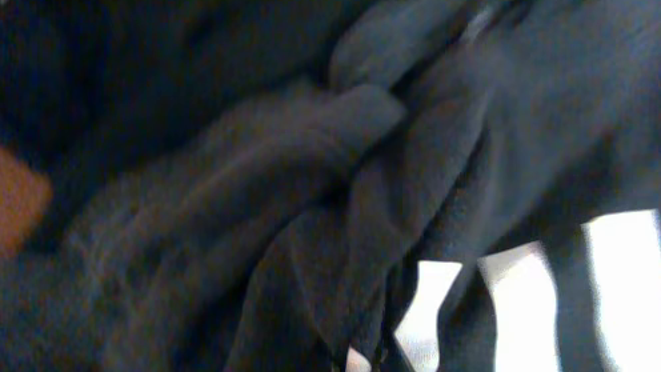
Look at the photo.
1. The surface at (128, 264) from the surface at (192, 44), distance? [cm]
8.2
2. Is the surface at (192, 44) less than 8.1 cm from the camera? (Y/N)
N.
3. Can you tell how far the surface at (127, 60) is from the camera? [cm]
16.9
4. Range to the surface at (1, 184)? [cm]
15.8
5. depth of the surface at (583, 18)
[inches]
5.8
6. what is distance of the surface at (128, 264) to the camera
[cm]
14.0
